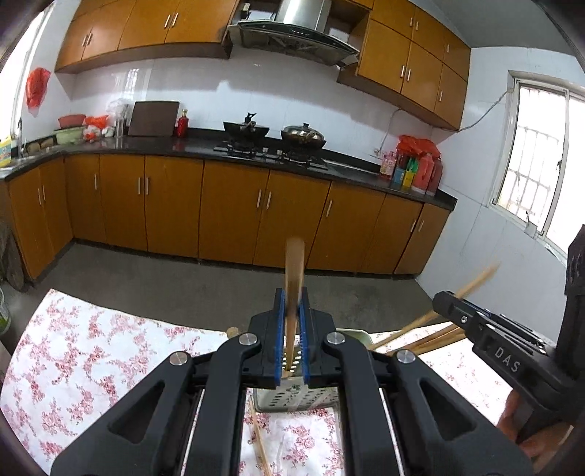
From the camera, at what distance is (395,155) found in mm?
1806

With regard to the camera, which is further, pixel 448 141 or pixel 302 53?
pixel 448 141

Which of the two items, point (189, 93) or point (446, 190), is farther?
point (446, 190)

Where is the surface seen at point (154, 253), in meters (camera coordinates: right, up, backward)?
(-1.007, -0.114, -1.431)

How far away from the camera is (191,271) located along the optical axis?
4.585 ft

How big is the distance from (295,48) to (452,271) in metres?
2.12

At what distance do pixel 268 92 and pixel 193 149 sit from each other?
0.79 m

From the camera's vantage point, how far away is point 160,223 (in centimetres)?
127.0

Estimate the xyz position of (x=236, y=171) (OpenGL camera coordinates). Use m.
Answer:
(-0.315, 0.376, -1.216)

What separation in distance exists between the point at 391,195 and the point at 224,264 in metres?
1.28

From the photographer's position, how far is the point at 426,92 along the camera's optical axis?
127.6cm

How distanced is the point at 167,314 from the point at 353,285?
1314 millimetres

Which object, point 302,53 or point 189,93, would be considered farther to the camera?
point 189,93

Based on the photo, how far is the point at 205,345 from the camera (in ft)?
1.09

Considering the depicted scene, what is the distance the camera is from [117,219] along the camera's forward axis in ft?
3.89

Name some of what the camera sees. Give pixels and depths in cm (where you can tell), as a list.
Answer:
- wooden chopstick (293,278)
- floral tablecloth (91,352)
- perforated metal utensil holder (293,397): 23.3 cm
- grey floor (219,286): 135.6 cm

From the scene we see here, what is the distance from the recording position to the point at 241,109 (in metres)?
1.52

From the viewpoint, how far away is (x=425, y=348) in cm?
17.2
